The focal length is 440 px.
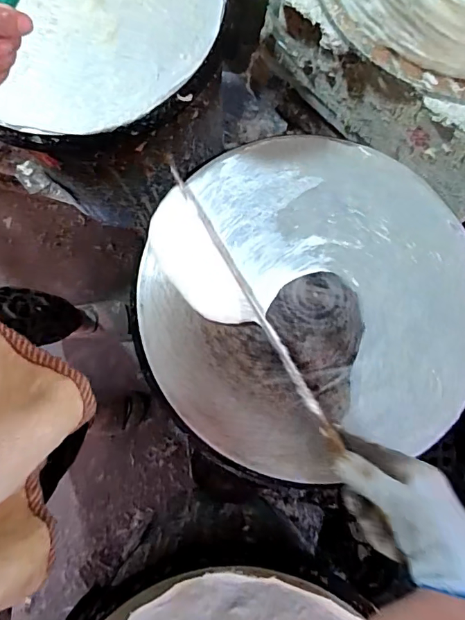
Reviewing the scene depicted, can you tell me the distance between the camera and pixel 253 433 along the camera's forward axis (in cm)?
46.8

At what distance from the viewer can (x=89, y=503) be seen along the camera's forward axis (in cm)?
135.8

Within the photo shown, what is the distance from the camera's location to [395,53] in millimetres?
574

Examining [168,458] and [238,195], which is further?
[168,458]

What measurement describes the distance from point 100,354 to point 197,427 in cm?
99.7

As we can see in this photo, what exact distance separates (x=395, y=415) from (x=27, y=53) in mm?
607

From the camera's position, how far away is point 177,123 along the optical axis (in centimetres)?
59.4

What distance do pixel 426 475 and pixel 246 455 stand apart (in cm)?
16.8

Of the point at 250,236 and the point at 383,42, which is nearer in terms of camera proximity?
the point at 250,236

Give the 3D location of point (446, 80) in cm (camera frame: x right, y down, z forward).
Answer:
(27.8, -29.9, 56.5)

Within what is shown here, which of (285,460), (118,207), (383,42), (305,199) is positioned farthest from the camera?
(118,207)

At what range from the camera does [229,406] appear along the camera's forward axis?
47.2cm

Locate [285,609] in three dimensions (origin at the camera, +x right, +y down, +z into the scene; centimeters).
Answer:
(5.1, 28.9, 45.4)

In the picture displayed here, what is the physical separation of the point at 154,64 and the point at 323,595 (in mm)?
616

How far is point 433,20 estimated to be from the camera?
502mm

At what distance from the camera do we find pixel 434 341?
48.1 centimetres

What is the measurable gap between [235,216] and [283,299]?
11.1 centimetres

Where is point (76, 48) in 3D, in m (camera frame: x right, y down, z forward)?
(-0.194, -0.325, 0.528)

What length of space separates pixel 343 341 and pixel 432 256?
0.477 feet

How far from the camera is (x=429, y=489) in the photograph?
382 mm

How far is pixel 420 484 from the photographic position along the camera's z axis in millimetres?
385

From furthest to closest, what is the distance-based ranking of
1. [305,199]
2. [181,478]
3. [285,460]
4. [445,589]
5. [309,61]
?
[181,478], [309,61], [305,199], [285,460], [445,589]

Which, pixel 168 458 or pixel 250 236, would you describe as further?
pixel 168 458
